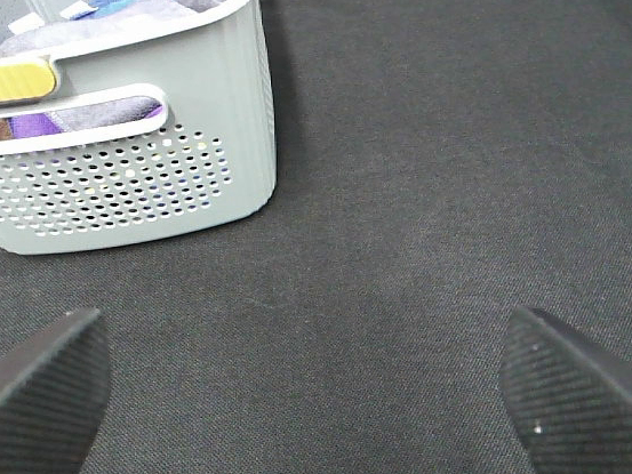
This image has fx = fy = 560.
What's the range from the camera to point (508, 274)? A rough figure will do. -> 39 centimeters
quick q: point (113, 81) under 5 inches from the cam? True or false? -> false
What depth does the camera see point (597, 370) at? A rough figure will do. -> 9 centimeters
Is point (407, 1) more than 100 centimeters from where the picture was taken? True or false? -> false
